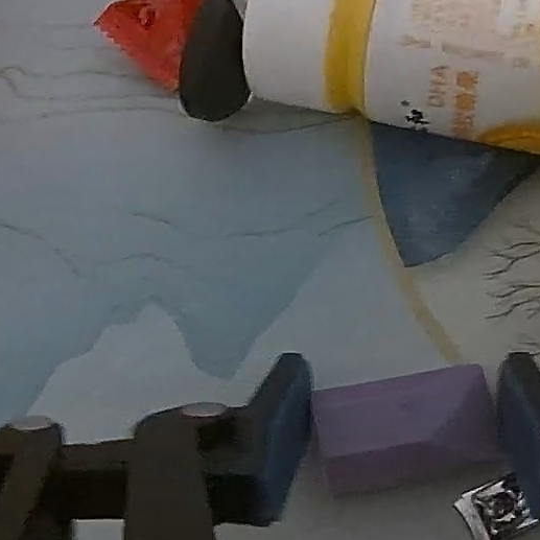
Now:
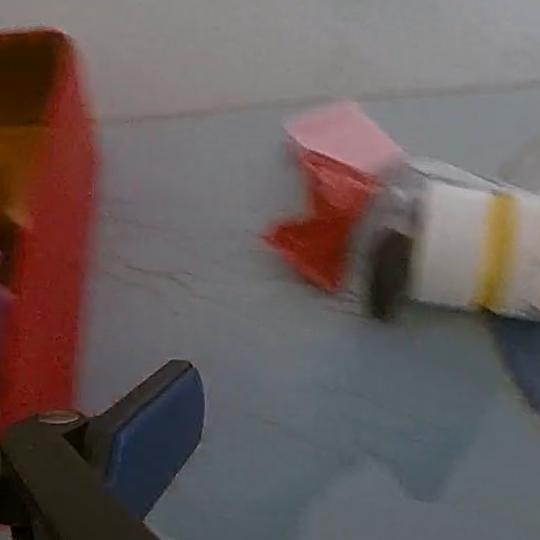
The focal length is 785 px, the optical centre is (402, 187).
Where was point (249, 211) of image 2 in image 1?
[111, 0]
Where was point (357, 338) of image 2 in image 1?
[186, 149]
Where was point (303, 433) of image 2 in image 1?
[86, 267]
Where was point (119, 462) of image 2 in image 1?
on the gripper
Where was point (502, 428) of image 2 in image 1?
[352, 284]
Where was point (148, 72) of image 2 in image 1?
out of view
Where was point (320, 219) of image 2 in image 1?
out of view
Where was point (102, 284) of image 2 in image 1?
out of view
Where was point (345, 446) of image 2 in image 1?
[131, 288]
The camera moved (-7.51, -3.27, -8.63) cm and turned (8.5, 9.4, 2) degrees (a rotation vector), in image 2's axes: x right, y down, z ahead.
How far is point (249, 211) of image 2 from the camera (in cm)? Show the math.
In image 1: (111, 0)
Lens distortion: too large to triangulate
Depth by eye ~ 31.9 cm
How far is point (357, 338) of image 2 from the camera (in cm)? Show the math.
In image 1: (186, 149)
Lens distortion: too large to triangulate
Depth by eye ~ 28.2 cm
